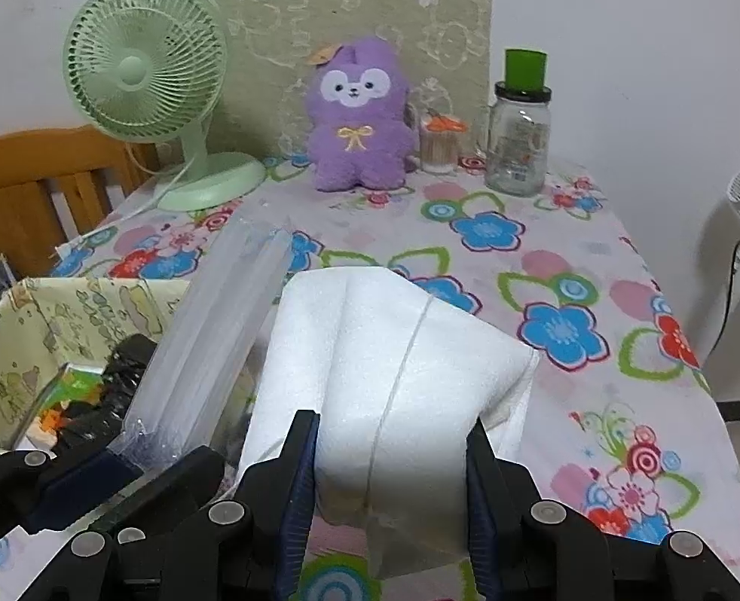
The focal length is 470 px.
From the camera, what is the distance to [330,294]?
138mm

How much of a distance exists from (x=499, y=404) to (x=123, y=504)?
0.10 metres

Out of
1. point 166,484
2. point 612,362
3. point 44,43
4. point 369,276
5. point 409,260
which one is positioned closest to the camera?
point 166,484

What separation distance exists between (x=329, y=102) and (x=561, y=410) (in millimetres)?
468

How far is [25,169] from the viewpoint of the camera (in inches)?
28.56

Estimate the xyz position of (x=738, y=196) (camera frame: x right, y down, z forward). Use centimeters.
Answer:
(55.8, -16.3, 52.8)

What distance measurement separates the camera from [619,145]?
25.15 inches

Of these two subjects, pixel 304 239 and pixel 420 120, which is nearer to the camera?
pixel 304 239

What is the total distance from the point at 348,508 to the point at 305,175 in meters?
0.60

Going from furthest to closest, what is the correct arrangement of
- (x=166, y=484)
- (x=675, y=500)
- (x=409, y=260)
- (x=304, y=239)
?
(x=304, y=239), (x=409, y=260), (x=675, y=500), (x=166, y=484)

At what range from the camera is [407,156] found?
0.60 meters

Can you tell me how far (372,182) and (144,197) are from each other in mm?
355

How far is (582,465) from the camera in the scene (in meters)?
0.27

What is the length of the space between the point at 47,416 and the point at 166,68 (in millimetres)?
383

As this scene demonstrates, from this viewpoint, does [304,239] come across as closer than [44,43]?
Yes

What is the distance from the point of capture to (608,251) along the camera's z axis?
0.47 metres

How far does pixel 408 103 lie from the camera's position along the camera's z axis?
0.66 meters

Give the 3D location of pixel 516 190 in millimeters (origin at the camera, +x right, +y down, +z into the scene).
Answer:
(188, -142, 566)

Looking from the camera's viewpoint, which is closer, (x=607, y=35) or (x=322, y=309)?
(x=322, y=309)

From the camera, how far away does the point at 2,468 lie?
0.297 feet

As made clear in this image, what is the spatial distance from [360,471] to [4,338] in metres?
0.34

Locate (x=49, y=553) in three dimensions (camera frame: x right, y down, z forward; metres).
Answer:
(-0.216, 0.167, 0.221)

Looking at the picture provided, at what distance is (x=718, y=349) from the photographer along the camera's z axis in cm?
87.9
